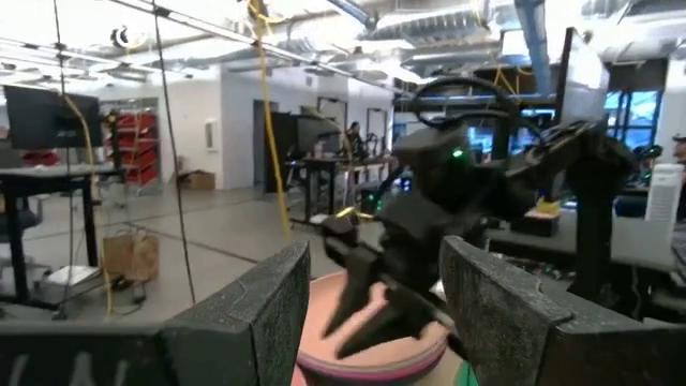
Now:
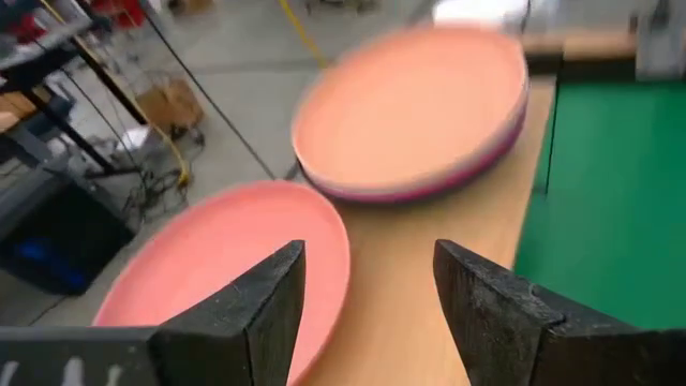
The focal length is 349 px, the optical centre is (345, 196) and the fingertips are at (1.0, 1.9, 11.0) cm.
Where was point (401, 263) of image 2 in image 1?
out of view
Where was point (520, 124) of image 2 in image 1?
[436, 356]
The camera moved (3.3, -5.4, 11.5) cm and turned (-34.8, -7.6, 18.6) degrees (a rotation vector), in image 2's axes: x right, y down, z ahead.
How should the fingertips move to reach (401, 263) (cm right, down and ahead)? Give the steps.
In image 1: out of view, so can't triangulate
Depth ≈ 23.2 cm
Right of the camera = (x − centre x) × depth ÷ focal length = (401 − 345) × 23.2 ÷ 349 = 3.7 cm
Down from the camera = (y − centre y) × depth ÷ focal length = (263 − 196) × 23.2 ÷ 349 = 4.5 cm
Offset = (right, down, depth) − fingertips = (3.7, 4.5, 23.2) − (1.0, 1.9, 11.0) = (2.7, 2.6, 12.2) cm
Is that point where the fingertips would close? no
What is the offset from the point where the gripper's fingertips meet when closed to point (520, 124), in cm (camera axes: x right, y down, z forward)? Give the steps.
In image 1: (436, 356)
Lens distortion: small
Corrected for the turn = (436, 356) rotated by (34.8, 7.6, -18.6) degrees = (493, 94)
Disparity in y = 94 − 124 = -30 px
Pixels from centre = 94 − 196 = -102 px
Depth = (focal length × move down − pixels from centre × move ahead) ÷ disparity = (349 × (-5.4) − (-102) × 11.5) ÷ (-30) = (-1884.6 − (-1173)) ÷ (-30) = -711.6 ÷ (-30) = 23.7 cm
Right of the camera = (x − centre x) × depth ÷ focal length = (520 − 345) × 23.7 ÷ 349 = 11.9 cm
Down from the camera = (y − centre y) × depth ÷ focal length = (124 − 196) × 23.7 ÷ 349 = -4.9 cm
Offset = (right, down, depth) − fingertips = (11.9, -4.9, 23.7) − (1.0, 1.9, 11.0) = (10.9, -6.8, 12.7) cm
Is that point where the fingertips would close? no
